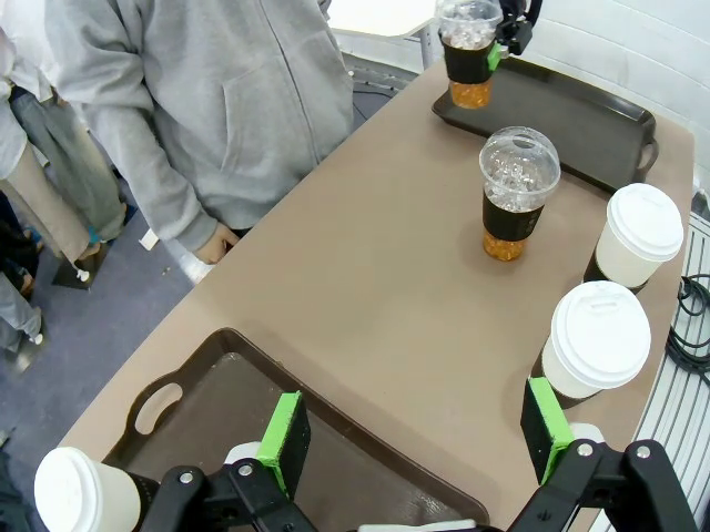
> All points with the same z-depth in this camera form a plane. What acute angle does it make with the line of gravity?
55°
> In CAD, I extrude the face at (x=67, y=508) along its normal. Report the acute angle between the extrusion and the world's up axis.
4°
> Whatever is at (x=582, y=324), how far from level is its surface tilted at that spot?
1°
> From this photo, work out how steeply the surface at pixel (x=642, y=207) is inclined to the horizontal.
4°
